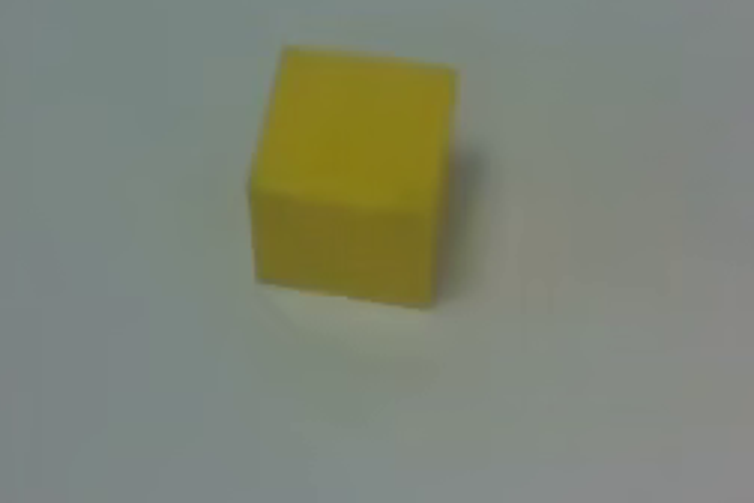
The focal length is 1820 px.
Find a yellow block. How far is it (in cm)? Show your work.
Pixel: (357, 133)
Opposite edges: (333, 292), (364, 58)
Span in pixels = sqrt((364 - 333)^2 + (292 - 58)^2) = 236 px
Physical span: about 5.3 cm
Depth = focal length * physical span / span in pixels = 1820 * 5.3 / 236 = 40.9 cm
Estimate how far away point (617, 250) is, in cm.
41.0
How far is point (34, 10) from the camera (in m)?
0.472
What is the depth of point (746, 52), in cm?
44.0
